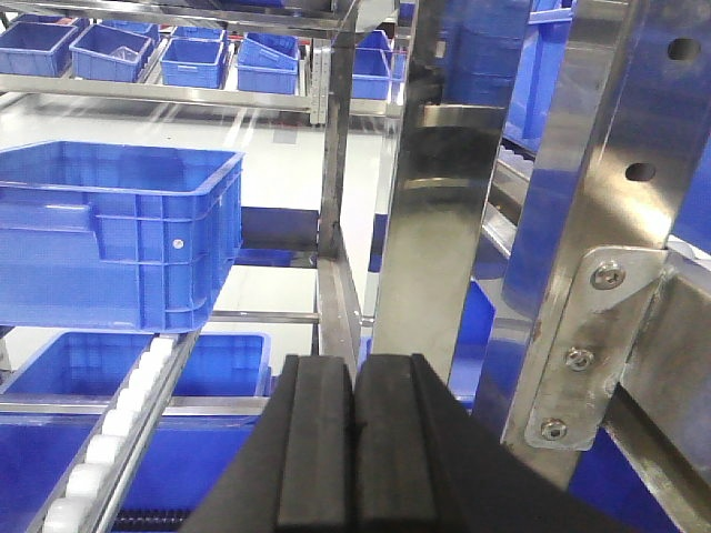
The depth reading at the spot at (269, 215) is 1.025 meters.
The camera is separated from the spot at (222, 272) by 0.720 meters.
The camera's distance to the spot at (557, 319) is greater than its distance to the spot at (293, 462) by 0.192 meters.
